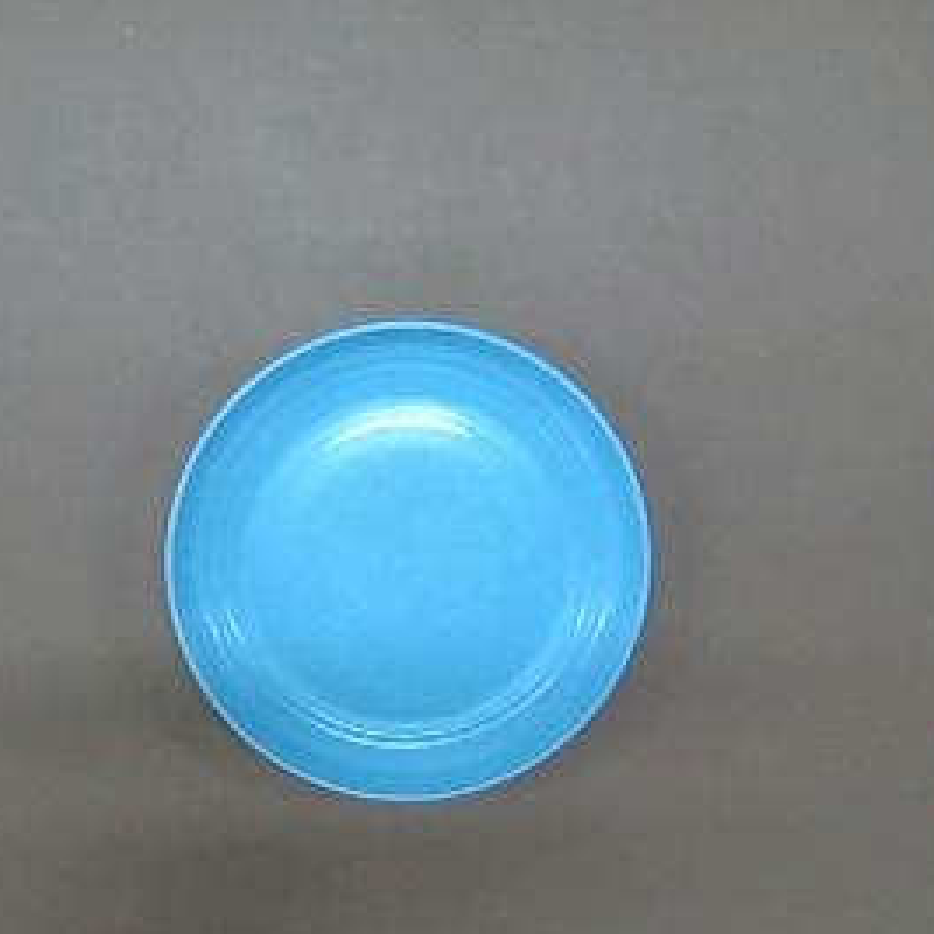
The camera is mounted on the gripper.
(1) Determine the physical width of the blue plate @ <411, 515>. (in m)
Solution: 0.197
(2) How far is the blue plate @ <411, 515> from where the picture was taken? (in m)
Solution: 0.572
